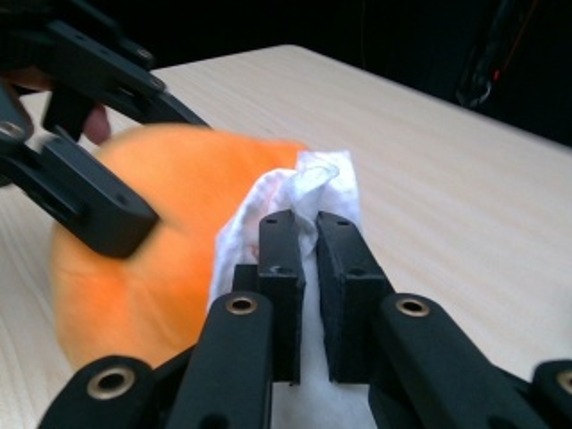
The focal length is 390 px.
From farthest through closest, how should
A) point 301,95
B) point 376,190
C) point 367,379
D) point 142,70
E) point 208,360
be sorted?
point 301,95 → point 376,190 → point 142,70 → point 367,379 → point 208,360

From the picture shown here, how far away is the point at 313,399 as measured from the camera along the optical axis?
7.8cm

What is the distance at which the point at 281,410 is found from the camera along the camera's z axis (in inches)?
3.07

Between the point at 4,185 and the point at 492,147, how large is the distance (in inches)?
18.21

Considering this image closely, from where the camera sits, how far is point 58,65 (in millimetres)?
153

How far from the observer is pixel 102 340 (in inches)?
4.66

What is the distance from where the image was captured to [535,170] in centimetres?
41.3

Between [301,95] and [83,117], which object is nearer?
[83,117]

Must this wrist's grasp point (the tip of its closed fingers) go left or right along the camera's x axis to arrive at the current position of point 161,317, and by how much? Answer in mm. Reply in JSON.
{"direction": "left", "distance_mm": 37}

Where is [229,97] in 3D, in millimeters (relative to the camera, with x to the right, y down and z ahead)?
(-71, -147, 484)

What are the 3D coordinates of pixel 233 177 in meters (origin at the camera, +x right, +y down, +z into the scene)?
(-0.016, -0.011, 0.120)

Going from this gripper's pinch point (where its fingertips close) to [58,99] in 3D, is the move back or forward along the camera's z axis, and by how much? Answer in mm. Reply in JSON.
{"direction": "forward", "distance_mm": 52}

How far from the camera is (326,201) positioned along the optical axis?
0.405 ft

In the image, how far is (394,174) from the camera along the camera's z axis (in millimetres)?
378

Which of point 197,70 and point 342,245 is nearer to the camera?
point 342,245

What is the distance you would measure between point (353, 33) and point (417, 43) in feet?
0.89

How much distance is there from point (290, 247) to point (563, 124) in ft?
5.96

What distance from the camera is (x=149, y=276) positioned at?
0.12 meters

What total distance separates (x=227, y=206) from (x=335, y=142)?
0.32m

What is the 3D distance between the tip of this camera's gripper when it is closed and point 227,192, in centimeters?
2.4

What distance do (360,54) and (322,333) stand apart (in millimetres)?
1657

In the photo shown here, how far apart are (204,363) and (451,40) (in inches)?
68.95

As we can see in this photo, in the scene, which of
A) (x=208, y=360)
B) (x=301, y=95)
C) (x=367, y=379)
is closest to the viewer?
(x=208, y=360)

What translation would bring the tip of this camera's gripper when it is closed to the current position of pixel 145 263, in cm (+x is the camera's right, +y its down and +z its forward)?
(-4.5, 0.9, 0.4)

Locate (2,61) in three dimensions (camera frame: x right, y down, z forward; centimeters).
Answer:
(-11.1, -6.0, 14.5)

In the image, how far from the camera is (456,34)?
1512 mm

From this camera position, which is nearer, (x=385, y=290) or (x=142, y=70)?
(x=385, y=290)
